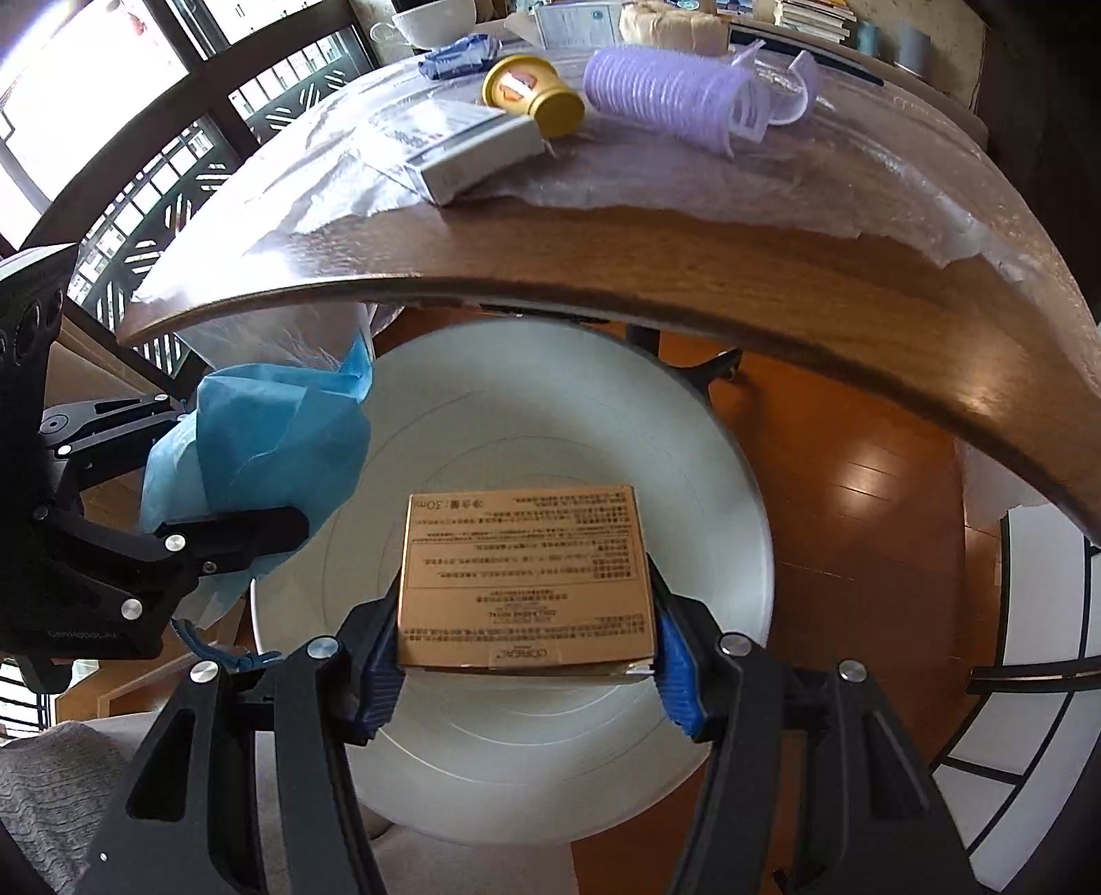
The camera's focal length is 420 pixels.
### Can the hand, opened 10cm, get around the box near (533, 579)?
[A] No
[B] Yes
[B] Yes

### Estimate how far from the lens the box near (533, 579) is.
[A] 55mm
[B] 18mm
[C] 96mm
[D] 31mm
[C] 96mm

